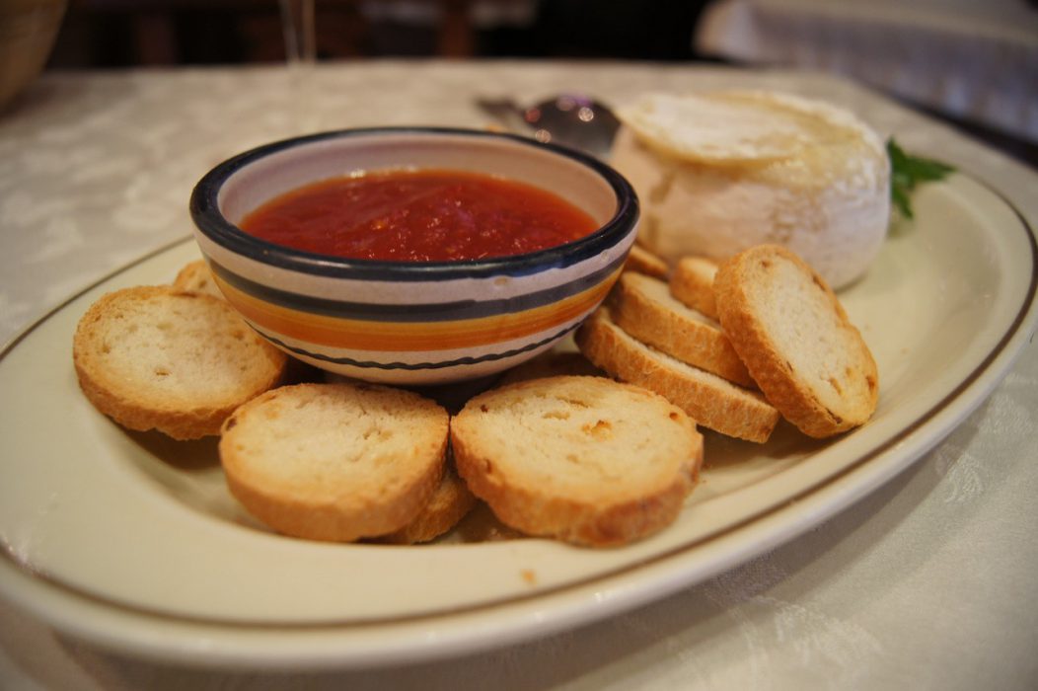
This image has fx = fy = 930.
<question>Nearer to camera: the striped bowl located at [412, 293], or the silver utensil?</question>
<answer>the striped bowl</answer>
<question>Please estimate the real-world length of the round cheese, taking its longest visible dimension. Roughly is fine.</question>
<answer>3 inches</answer>
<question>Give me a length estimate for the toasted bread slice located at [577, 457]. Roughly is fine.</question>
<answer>2 inches</answer>
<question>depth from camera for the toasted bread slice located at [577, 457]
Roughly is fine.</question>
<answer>7 inches</answer>
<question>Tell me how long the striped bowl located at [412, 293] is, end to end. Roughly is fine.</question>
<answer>3 inches</answer>
